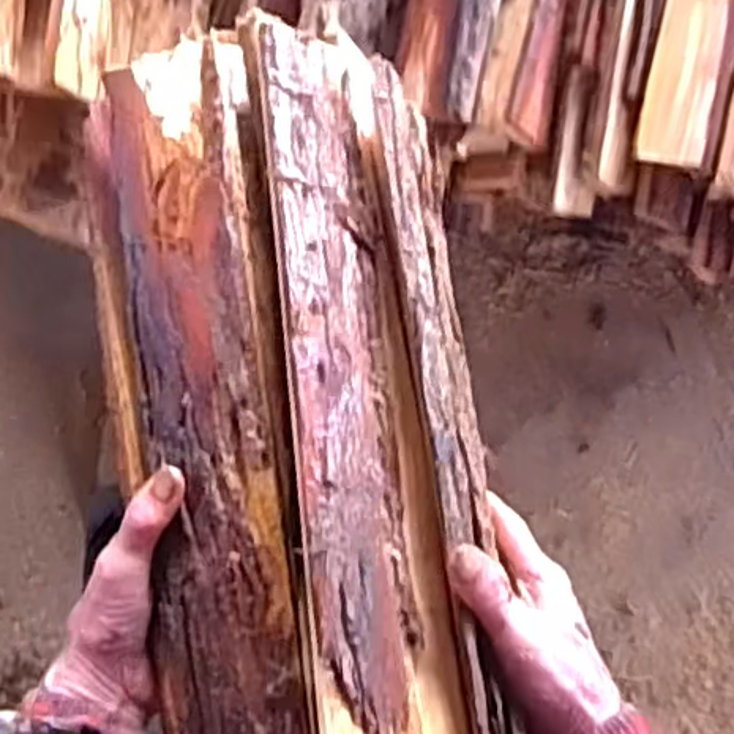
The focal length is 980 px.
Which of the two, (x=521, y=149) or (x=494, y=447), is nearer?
(x=521, y=149)

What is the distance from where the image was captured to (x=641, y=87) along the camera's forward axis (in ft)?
2.750

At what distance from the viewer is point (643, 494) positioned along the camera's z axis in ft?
4.509

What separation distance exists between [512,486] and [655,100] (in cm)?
64.3

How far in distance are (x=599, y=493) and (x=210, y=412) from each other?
96.9cm

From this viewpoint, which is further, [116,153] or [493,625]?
[116,153]

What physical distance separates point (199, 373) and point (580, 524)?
0.959 metres

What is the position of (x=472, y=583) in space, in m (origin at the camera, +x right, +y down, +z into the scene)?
(0.050, 0.103, 0.462)

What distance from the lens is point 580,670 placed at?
1.568ft

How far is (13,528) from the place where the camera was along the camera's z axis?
1.253 m

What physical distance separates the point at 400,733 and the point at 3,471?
0.955 meters

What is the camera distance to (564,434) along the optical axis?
1.366 meters

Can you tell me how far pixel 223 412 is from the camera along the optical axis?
0.495m

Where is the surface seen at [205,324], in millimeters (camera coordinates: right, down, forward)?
(-84, -22, 507)

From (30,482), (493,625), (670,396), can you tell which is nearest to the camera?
(493,625)

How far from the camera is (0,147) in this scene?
34.39 inches

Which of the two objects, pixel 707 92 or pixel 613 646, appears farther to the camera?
pixel 613 646

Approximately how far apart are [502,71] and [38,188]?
413 mm

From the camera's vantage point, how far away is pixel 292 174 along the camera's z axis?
522 millimetres

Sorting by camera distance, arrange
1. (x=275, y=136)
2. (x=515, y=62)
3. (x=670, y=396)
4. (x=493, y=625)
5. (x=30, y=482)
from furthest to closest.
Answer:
(x=670, y=396)
(x=30, y=482)
(x=515, y=62)
(x=275, y=136)
(x=493, y=625)

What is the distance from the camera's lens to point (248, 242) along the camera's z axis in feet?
1.728

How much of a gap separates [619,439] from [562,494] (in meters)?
0.113

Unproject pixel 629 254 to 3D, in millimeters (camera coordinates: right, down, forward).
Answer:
(362, -153, 1381)
